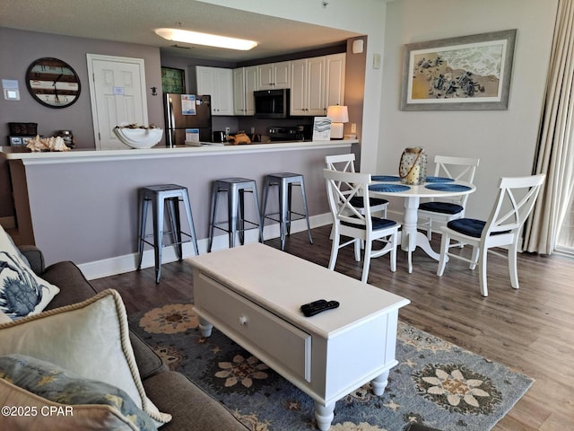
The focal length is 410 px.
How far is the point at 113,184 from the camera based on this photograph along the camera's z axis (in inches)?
133

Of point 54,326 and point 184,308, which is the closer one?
point 54,326

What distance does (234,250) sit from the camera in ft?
8.50

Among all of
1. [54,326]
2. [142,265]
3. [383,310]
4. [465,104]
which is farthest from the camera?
[465,104]

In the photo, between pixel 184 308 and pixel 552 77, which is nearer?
pixel 184 308

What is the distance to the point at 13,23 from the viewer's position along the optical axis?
4.37 metres

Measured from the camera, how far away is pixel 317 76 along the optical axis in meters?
5.61

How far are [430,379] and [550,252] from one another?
272 cm

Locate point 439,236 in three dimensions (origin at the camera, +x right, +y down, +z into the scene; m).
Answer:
(1.77, 0.24, 4.71)

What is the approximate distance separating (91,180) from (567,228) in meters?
4.43

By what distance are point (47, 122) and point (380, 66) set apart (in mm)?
4201

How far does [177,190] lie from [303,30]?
2.50 m

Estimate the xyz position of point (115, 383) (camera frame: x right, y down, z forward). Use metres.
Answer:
(-0.39, 0.38, 0.93)

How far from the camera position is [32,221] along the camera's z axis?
9.98 feet

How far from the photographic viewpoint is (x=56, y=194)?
3.11 m

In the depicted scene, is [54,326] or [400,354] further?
[400,354]

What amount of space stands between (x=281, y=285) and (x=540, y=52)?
3531 millimetres

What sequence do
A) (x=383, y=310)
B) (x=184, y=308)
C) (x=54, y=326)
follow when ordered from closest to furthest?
1. (x=54, y=326)
2. (x=383, y=310)
3. (x=184, y=308)

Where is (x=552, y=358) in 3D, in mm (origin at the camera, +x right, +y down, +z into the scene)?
(1524, 820, 2324)

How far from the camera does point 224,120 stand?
743cm

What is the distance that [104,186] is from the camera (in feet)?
10.9

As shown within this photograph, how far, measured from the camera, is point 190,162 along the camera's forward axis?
12.5ft

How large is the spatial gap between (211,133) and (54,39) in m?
2.48
